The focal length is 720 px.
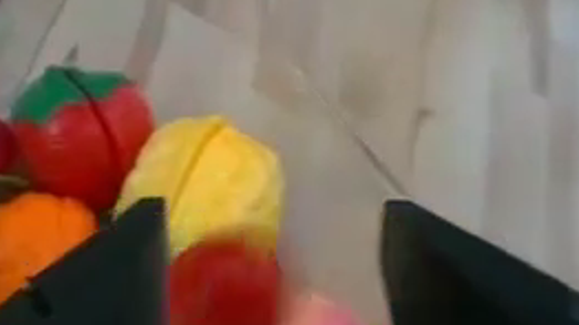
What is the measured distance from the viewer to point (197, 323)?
0.200 m

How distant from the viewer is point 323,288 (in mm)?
299

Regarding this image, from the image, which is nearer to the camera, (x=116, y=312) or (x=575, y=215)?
(x=116, y=312)

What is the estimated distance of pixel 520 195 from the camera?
383 millimetres

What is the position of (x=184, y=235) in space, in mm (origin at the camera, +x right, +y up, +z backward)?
(-30, -20, -199)

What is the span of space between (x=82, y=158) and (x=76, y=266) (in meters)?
0.141

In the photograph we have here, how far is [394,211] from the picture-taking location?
0.107m

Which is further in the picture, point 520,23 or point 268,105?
point 520,23

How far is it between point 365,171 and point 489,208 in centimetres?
7.7

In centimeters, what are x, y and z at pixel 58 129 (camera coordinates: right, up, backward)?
(-7.1, 1.0, -21.3)

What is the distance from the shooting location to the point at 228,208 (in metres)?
0.207

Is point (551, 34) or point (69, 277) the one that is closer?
point (69, 277)

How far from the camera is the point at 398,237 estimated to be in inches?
4.05

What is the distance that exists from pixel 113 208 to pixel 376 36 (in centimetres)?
18.7

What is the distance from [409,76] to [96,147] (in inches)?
7.57

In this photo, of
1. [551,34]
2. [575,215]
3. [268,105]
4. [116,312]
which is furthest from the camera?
[551,34]

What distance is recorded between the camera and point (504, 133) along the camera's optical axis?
39.0 cm

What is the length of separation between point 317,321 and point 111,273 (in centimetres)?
16.6

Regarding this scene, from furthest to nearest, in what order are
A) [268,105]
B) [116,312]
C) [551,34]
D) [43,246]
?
[551,34]
[268,105]
[43,246]
[116,312]

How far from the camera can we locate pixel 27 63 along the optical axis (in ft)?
0.827

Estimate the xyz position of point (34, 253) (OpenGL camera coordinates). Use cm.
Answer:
(-7.2, -2.6, -19.8)

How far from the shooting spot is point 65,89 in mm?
216

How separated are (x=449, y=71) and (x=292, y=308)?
190mm
